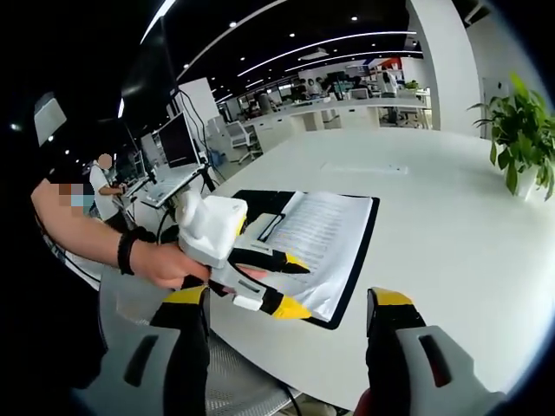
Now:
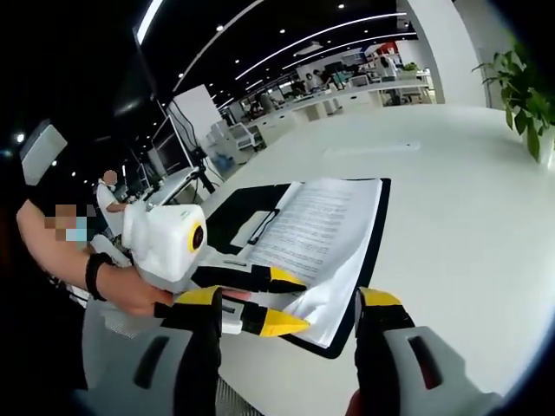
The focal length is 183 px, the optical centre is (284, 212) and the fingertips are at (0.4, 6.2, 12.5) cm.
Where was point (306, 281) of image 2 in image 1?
[311, 271]
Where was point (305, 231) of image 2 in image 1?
[309, 233]
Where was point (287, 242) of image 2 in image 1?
[294, 241]
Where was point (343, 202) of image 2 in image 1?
[340, 213]
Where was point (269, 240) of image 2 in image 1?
[278, 239]
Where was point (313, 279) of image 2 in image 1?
[316, 269]
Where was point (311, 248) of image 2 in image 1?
[314, 246]
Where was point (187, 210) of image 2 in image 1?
[238, 204]
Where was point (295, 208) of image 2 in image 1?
[299, 214]
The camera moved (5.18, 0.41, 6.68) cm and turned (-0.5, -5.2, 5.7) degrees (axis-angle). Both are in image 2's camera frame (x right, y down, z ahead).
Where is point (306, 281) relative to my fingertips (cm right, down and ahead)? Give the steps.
Same point in image 1: (311, 271)
Lens distortion: small
With the camera's turn undone = (311, 271) rotated by (0.5, 5.2, -5.7) degrees = (334, 267)
Parallax in x = 334 - 306 = 28 px
Pixels from centre = 334 - 284 = 50 px
Depth = (focal length * move right - pixels from centre * move ahead) / parallax = (183 * 5.18 - 50 * 6.68) / 28 = (947.94 - 334) / 28 = 613.94 / 28 = 21.9 cm
Right of the camera: about 2.8 cm
Down from the camera: about 8.7 cm
From the fingertips = (right, down, depth) - fingertips = (2.8, 8.7, 21.9) - (0.4, 6.2, 12.5) = (2.4, 2.5, 9.4) cm
Would closing now pinch that exact spot? no
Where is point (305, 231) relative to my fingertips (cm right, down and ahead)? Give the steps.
Same point in image 1: (309, 233)
Lens distortion: small
With the camera's turn undone = (309, 233) rotated by (0.5, 5.2, -5.7) degrees = (328, 228)
Parallax in x = 328 - 305 = 23 px
Pixels from centre = 328 - 284 = 44 px
Depth = (focal length * move right - pixels from centre * move ahead) / parallax = (183 * 5.18 - 44 * 6.68) / 23 = (947.94 - 293.92) / 23 = 654.02 / 23 = 28.4 cm
Right of the camera: about 3.3 cm
Down from the camera: about 3.1 cm
From the fingertips = (right, down, depth) - fingertips = (3.3, 3.1, 28.4) - (0.4, 6.2, 12.5) = (2.9, -3.1, 15.9) cm
Would closing now pinch that exact spot? no
